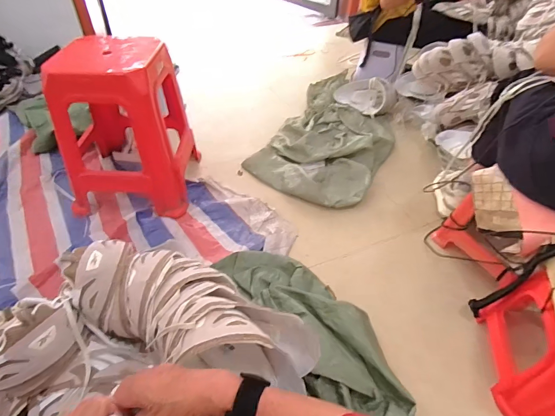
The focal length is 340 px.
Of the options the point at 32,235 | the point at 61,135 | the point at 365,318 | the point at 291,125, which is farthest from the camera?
the point at 291,125

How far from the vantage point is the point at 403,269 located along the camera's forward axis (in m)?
1.128

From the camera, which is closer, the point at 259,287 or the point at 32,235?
the point at 259,287

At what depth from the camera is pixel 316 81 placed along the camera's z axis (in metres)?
2.085

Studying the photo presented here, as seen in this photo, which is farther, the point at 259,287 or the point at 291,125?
the point at 291,125

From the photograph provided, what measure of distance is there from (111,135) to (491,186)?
1373mm

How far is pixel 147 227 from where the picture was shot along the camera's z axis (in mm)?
1166

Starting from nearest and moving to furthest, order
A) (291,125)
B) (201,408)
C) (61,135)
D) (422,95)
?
(201,408)
(61,135)
(291,125)
(422,95)

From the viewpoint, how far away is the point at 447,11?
1.801 metres

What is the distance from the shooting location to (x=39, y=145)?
1.456 m

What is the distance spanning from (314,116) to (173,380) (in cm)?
144.3

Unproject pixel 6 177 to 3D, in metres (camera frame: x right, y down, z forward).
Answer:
(-1.179, -0.134, 1.395)

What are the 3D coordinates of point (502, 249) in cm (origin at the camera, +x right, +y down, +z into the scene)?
(59.0, 11.0, 96.3)

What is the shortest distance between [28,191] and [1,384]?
113.4 centimetres

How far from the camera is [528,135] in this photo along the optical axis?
923mm

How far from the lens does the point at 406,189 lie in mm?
1443

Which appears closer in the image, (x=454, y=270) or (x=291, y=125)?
(x=454, y=270)

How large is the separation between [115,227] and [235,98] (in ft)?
3.688

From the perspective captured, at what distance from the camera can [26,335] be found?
0.477 meters

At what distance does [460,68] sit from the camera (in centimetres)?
138.2

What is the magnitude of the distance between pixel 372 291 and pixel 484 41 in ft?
3.433

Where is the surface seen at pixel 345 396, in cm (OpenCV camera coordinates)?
(13.8, 39.1, 72.6)

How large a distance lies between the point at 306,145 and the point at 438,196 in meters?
0.545
